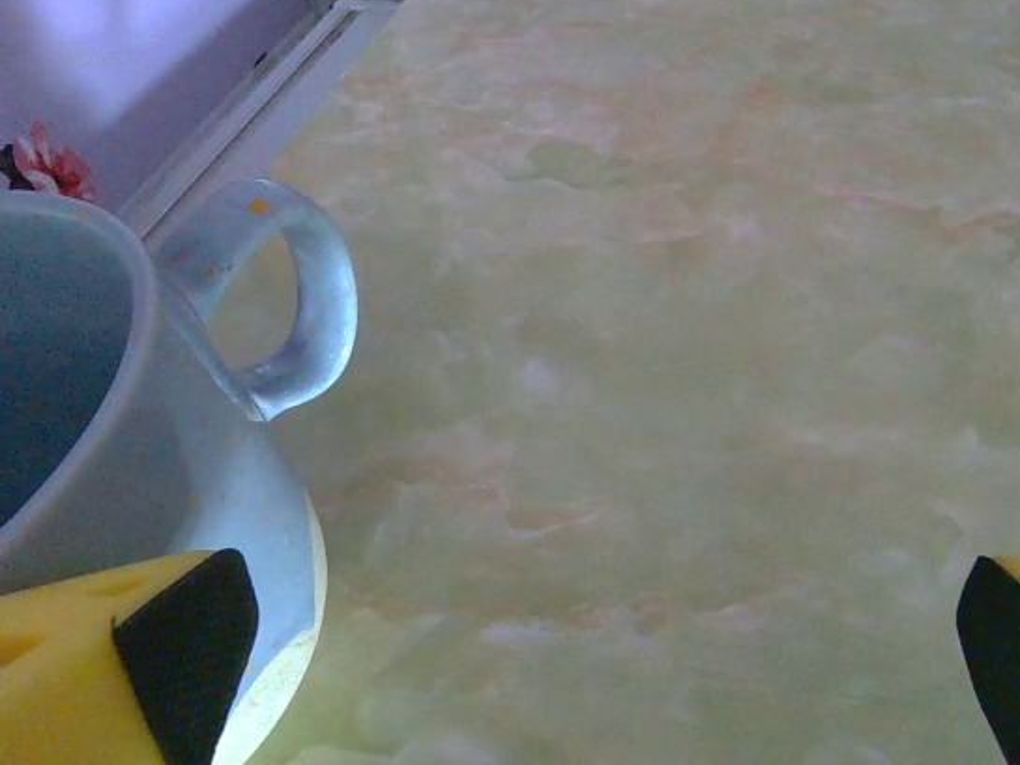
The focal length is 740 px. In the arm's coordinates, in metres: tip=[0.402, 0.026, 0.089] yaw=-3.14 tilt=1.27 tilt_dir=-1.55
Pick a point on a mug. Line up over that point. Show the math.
Mug: at (113, 427)
Going straight down, the gripper lands at: (621, 714)
Offset right in the picture: about -0.060 m
Offset up in the picture: about 0.006 m
Picture right, in the arm's axes = (cos(yaw), sin(yaw)) = (cos(-3.14), sin(-3.14)) = (-1.000, -0.002)
Picture up, in the arm's axes = (-sin(yaw), cos(yaw)) = (0.002, -1.000)
Move = offset right * picture right + offset up * picture up = -0.060 * (-1.000, -0.002) + 0.006 * (0.002, -1.000) = (0.060, -0.006) m
Target = tip + move = (0.402, 0.026) + (0.060, -0.006) = (0.462, 0.020) m
Length of the move = sqrt(0.060^2 + (-0.006)^2) = 0.060 m
Lined up before the move (within 0.02 m)? 0.060 >= 0.02, so no
